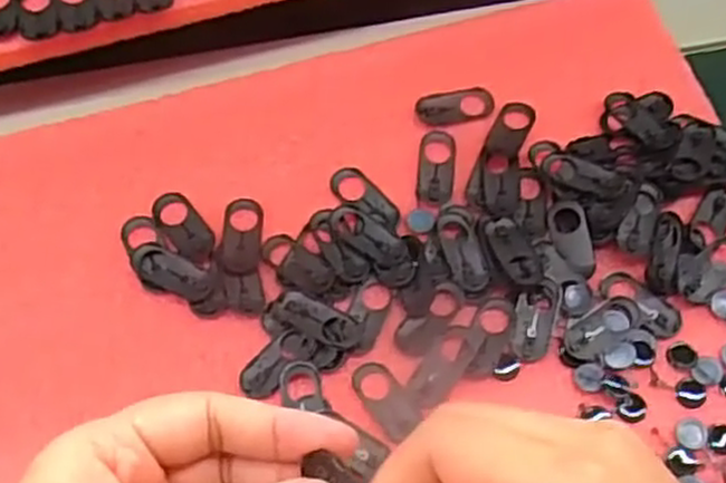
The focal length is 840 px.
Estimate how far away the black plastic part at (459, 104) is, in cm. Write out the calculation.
Edges: (415, 113), (494, 101)
Actual span ≈ 3.2 cm
Span in pixels = sqrt((494 - 415)^2 + (113 - 101)^2) = 80 px
Depth = focal length * actual span / span in pixels = 840 * 3.2 / 80 = 33.6 cm
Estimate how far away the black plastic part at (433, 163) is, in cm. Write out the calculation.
Edges: (439, 130), (433, 205)
Actual span ≈ 2.9 cm
Span in pixels = sqrt((439 - 433)^2 + (205 - 130)^2) = 75 px
Depth = focal length * actual span / span in pixels = 840 * 2.9 / 75 = 32.5 cm
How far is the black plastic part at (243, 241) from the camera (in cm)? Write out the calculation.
Edges: (243, 198), (237, 275)
Actual span ≈ 2.8 cm
Span in pixels = sqrt((243 - 237)^2 + (275 - 198)^2) = 77 px
Depth = focal length * actual span / span in pixels = 840 * 2.8 / 77 = 30.5 cm
